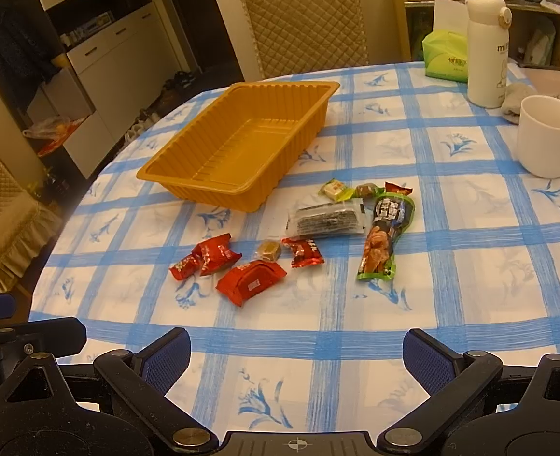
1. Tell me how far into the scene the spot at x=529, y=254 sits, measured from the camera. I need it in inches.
12.2 inches.
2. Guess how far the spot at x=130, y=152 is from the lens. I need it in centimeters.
72.0 centimeters.
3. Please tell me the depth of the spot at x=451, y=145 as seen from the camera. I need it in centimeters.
45.8 centimeters.
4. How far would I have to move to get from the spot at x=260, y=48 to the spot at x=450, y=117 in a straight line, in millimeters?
976 millimeters.
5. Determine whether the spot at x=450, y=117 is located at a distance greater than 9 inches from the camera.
Yes.
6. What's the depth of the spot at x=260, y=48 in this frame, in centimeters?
126.1 centimeters.
